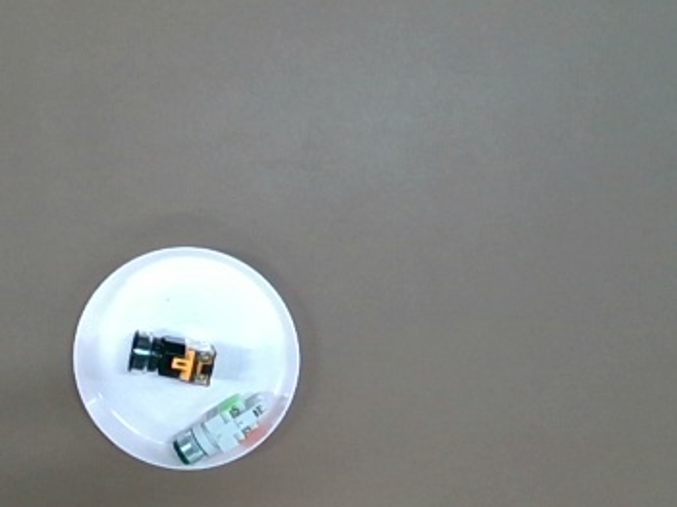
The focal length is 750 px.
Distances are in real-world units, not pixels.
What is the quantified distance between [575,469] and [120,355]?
0.405 meters

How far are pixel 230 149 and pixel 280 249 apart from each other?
9.1cm

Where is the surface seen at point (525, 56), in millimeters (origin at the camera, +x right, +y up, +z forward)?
(150, 159, 640)

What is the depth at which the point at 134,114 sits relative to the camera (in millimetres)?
603

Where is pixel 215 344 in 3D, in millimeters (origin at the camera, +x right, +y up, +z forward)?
(-103, -76, 614)

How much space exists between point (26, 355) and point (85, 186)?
0.150m

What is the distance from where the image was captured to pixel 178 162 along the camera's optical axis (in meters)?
0.608

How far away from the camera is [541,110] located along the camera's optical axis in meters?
0.643

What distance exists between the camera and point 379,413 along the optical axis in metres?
0.635

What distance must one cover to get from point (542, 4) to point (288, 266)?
0.970ft

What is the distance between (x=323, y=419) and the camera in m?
0.629

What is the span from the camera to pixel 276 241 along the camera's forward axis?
0.620 m

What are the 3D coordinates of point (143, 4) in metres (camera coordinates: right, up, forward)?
(-0.156, 0.198, 0.601)

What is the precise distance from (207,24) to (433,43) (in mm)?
183

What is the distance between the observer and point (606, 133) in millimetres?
650

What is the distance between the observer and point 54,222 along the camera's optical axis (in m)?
0.597

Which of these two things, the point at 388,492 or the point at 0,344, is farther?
the point at 388,492

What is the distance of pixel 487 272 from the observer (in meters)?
0.642

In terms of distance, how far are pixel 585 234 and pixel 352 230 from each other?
19.7 centimetres

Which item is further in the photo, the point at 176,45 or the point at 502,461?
the point at 502,461

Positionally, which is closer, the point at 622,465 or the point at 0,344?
the point at 0,344
